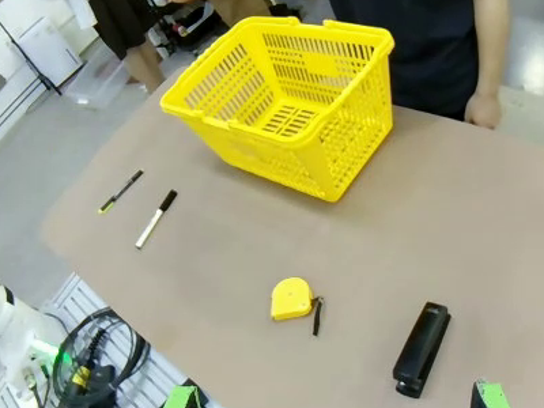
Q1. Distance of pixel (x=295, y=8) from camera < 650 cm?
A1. Yes.

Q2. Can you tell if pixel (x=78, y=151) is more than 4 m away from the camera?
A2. No.

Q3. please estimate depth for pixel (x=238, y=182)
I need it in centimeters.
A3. 92.6

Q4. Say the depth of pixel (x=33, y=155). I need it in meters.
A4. 3.568

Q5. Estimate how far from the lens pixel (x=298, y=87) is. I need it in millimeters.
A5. 954

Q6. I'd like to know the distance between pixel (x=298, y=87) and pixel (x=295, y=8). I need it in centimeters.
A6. 244.2

